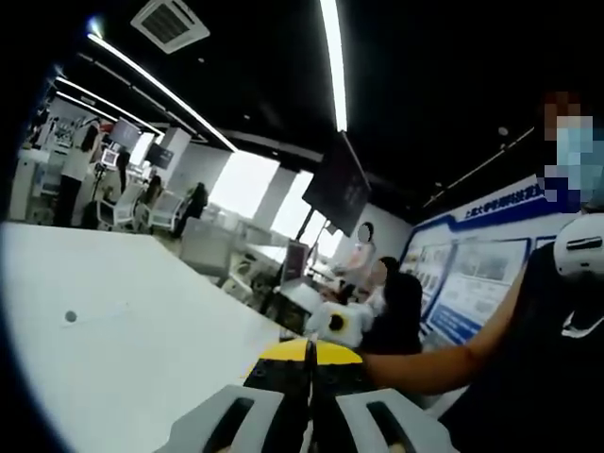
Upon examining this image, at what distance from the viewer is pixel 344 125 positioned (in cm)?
201.7

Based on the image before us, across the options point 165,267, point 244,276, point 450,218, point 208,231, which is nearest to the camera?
point 165,267

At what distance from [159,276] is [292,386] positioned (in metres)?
0.827

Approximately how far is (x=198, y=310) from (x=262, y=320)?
275 millimetres

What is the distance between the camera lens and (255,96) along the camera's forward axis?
8.293 feet

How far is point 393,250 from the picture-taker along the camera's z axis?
14.512ft

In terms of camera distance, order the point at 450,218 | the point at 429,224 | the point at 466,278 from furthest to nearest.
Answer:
1. the point at 429,224
2. the point at 450,218
3. the point at 466,278

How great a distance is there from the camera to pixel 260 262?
2.262 metres

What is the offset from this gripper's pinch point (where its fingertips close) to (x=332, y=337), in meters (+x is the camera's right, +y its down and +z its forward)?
(0.028, 0.063, 0.106)

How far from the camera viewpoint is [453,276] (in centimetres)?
183.4

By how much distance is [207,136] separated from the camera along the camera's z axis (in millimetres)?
4663

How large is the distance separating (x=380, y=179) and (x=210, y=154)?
473.7 centimetres

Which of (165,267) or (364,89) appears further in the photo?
(364,89)

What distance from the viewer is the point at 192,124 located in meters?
3.972

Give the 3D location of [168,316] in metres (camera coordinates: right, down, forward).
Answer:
(-0.432, 0.212, 0.459)

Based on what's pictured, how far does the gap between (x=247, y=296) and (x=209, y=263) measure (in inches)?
16.06

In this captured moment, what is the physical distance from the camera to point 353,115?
2.243 m

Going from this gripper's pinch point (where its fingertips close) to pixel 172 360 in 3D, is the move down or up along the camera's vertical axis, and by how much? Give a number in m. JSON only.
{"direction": "down", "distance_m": 0.217}

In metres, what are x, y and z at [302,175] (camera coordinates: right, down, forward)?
(-0.249, -1.814, 4.899)

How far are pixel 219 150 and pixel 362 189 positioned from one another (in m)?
5.411

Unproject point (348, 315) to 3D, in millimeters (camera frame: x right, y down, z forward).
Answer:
(45, 87, 236)

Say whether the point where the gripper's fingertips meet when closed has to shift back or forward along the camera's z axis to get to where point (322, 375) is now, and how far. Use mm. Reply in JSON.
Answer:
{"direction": "back", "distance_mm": 55}

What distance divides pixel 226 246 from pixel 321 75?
2204mm

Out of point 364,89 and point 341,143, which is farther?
point 364,89

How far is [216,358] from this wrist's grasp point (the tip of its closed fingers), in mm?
463

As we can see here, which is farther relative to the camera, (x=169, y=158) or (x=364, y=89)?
(x=169, y=158)

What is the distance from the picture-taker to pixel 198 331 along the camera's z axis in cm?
48.6
